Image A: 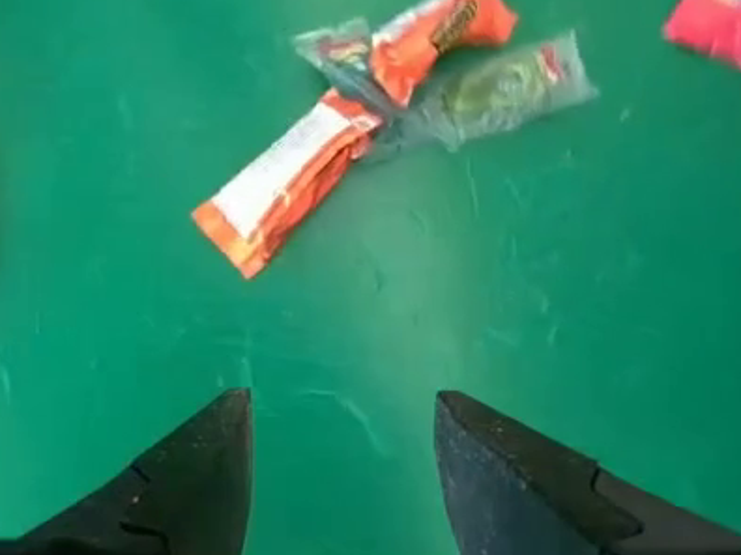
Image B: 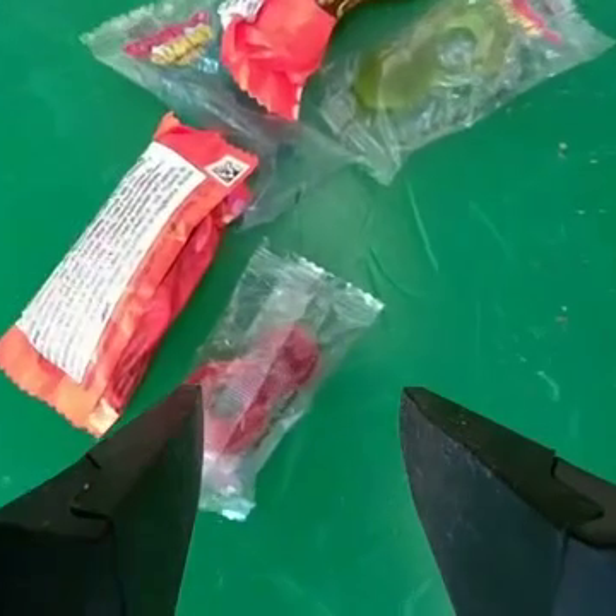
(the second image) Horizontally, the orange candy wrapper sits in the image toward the left.
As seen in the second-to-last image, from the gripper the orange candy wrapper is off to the left.
